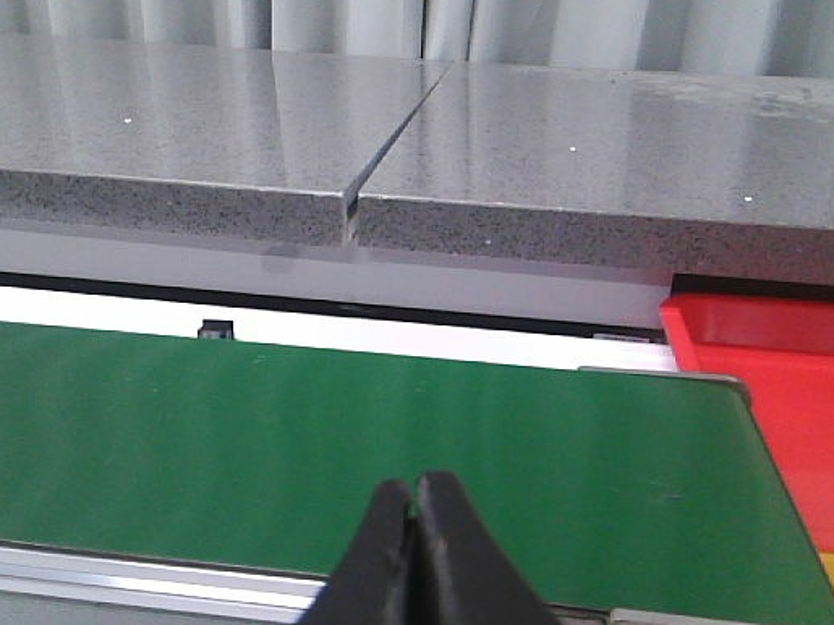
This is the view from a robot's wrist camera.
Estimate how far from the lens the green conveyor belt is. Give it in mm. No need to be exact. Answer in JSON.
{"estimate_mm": 302}
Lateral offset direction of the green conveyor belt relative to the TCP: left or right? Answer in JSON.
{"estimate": "right"}
